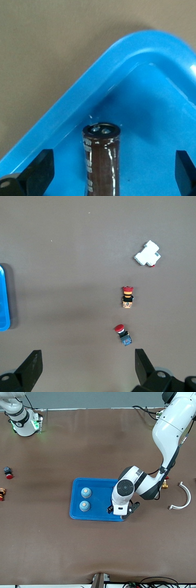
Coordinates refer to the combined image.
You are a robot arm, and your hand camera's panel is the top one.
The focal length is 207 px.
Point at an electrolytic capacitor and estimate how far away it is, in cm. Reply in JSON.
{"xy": [101, 163], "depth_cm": 14.4}
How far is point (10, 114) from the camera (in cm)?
17.5
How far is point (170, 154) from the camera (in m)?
0.175
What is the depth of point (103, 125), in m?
0.161
